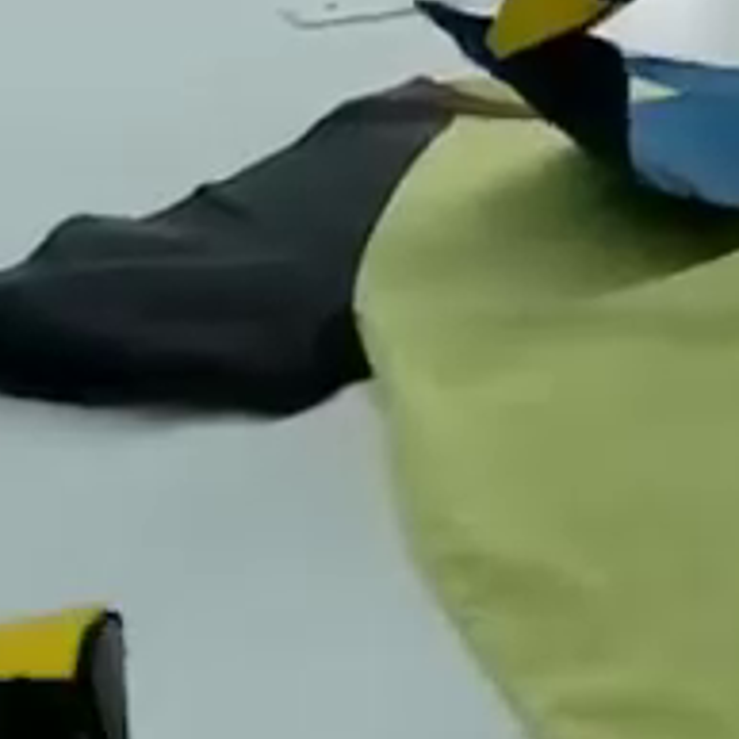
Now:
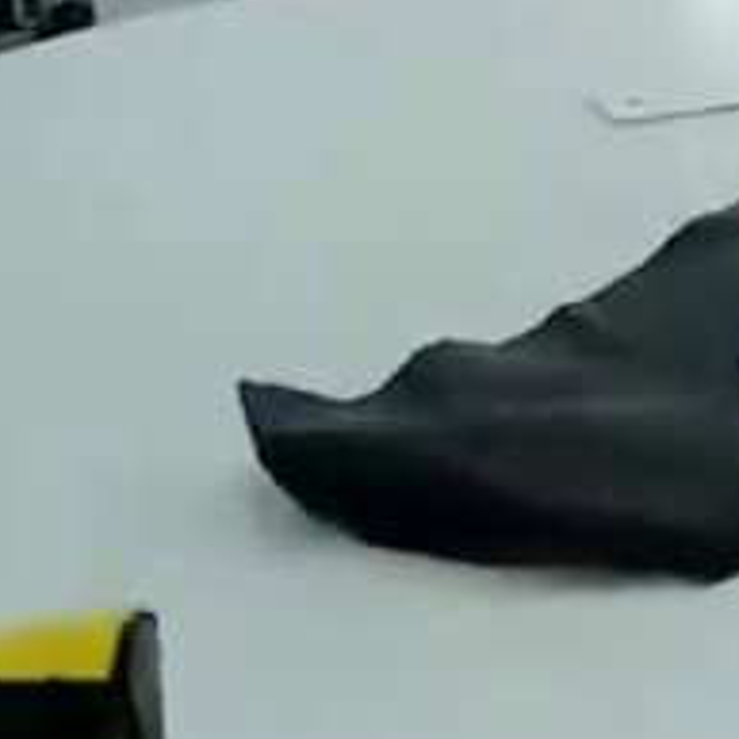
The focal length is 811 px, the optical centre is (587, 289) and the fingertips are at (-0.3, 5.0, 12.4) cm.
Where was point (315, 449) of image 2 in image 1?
out of view
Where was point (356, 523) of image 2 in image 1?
out of view
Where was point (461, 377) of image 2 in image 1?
[87, 244]
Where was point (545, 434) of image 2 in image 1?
[147, 289]
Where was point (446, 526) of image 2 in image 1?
[59, 375]
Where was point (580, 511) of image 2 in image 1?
[172, 356]
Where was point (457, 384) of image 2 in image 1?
[82, 251]
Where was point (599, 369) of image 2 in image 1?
[224, 236]
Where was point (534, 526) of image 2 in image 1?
[133, 372]
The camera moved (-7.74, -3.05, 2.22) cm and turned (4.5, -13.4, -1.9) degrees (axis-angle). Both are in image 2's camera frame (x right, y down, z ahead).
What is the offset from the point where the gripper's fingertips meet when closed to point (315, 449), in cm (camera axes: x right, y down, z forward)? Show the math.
In image 1: out of view, so can't triangulate
Depth by eye ≈ 23.8 cm
Right of the camera ≈ -8.4 cm
Down from the camera ≈ 5.0 cm
From the fingertips = (right, down, depth) − fingertips = (-8.4, 5.0, 23.8) − (-0.3, 5.0, 12.4) = (-8.1, 0.0, 11.4) cm
Between the fingers? no
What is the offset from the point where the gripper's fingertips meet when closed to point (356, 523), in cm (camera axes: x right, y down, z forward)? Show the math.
In image 1: out of view, so can't triangulate
Depth by eye ≈ 24.4 cm
Right of the camera ≈ -7.4 cm
Down from the camera ≈ 7.5 cm
From the fingertips = (right, down, depth) − fingertips = (-7.4, 7.5, 24.4) − (-0.3, 5.0, 12.4) = (-7.1, 2.5, 12.0) cm
Between the fingers? no
